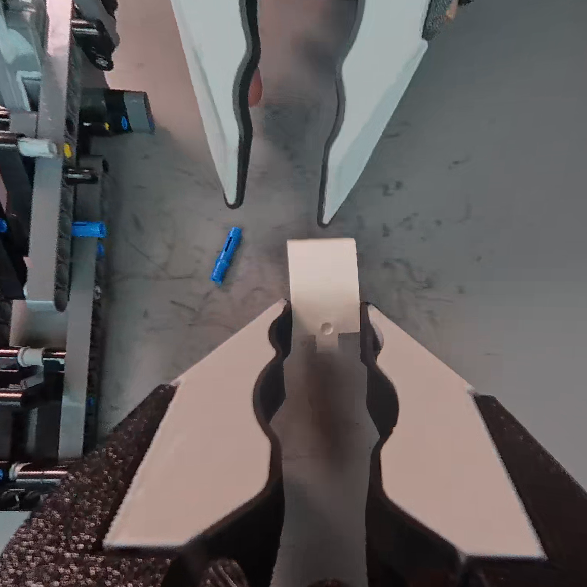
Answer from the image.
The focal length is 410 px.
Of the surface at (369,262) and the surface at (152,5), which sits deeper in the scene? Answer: the surface at (152,5)
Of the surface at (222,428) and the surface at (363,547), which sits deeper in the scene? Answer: the surface at (363,547)
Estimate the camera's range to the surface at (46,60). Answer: about 14.6 cm
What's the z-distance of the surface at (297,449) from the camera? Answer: about 14.8 cm
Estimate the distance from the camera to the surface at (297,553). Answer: about 13.5 cm
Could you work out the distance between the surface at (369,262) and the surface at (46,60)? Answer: about 12.6 cm
